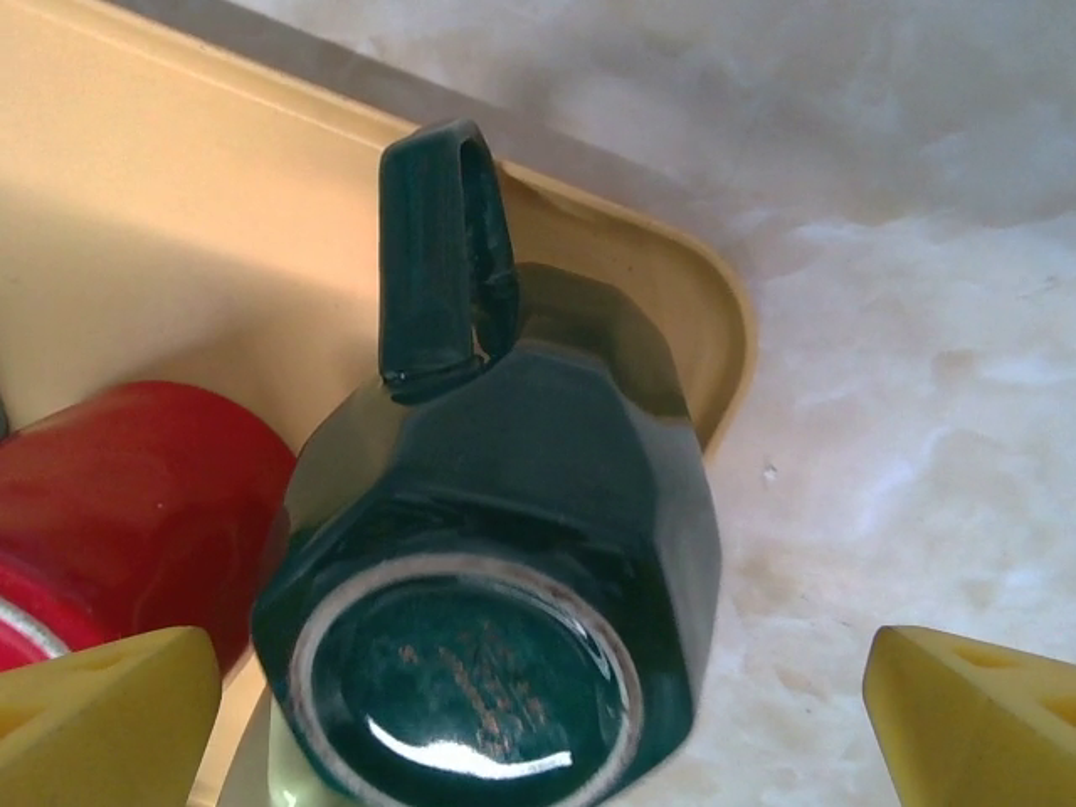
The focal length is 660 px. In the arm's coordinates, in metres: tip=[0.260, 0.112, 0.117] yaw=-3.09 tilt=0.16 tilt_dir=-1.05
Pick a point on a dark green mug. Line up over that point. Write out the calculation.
Dark green mug: pixel (505, 555)
Where the gripper would land: (542, 660)
Error right in the picture ≈ -0.004 m
Error up in the picture ≈ 0.022 m
Picture right, in the arm's axes = (cos(yaw), sin(yaw)) = (cos(-3.09), sin(-3.09)) = (-0.999, -0.052)
Picture up, in the arm's axes = (-sin(yaw), cos(yaw)) = (0.052, -0.999)
Move = error right × picture right + error up × picture up = -0.004 × (-0.999, -0.052) + 0.022 × (0.052, -0.999) = (0.005, -0.022) m
Target = tip + move = (0.260, 0.112) + (0.005, -0.022) = (0.265, 0.090) m
Distance to move = √(0.005² + (-0.022)²) = 0.023 m
Lined up already (within 0.02 m)? 0.023 ≥ 0.02, so no
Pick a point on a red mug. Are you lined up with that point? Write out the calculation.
Red mug: pixel (118, 486)
Where the gripper would land: (542, 660)
Error right in the picture ≈ -0.099 m
Error up in the picture ≈ 0.001 m
Picture right, in the arm's axes = (cos(yaw), sin(yaw)) = (cos(-3.09), sin(-3.09)) = (-0.999, -0.052)
Picture up, in the arm's axes = (-sin(yaw), cos(yaw)) = (0.052, -0.999)
Move = error right × picture right + error up × picture up = -0.099 × (-0.999, -0.052) + 0.001 × (0.052, -0.999) = (0.099, 0.004) m
Target = tip + move = (0.260, 0.112) + (0.099, 0.004) = (0.359, 0.116) m
Distance to move = √(0.099² + 0.004²) = 0.099 m
Lined up (within 0.02 m)? 0.099 ≥ 0.02, so no
